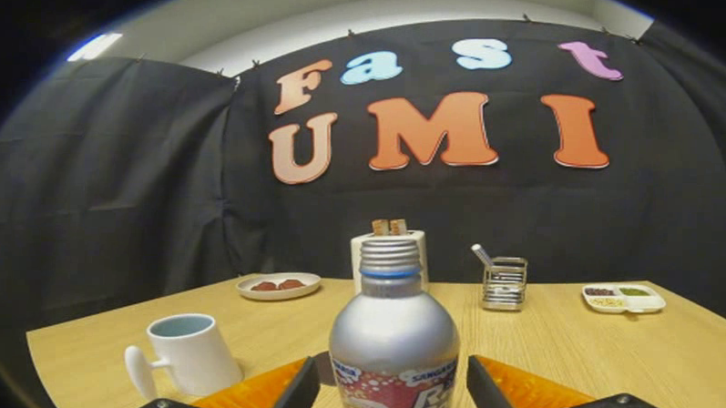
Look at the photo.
| the point at (260, 160) or the wooden bench @ (613, 358) farther away | point at (260, 160) |
| range to the point at (229, 382) (millimeters) | 246 |
| the point at (252, 100) depth (from camera) (millimeters) | 1100 |
| range the point at (252, 100) to the upright silver aluminium bottle @ (394, 358) (millimeters) | 1231 |
| the upright silver aluminium bottle @ (394, 358) observed depth (millimeters) | 119 |
